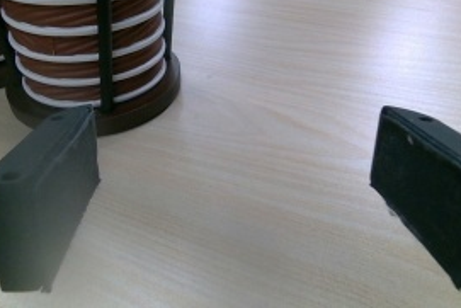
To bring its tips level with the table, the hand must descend sixty-two millimetres.
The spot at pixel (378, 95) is zero millimetres above the table.
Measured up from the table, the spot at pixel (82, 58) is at forty-five millimetres.
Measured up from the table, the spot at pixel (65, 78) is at thirty-three millimetres.
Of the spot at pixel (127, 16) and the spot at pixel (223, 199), the spot at pixel (223, 199) is lower.
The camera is one hundred thirty-two millimetres above the table.
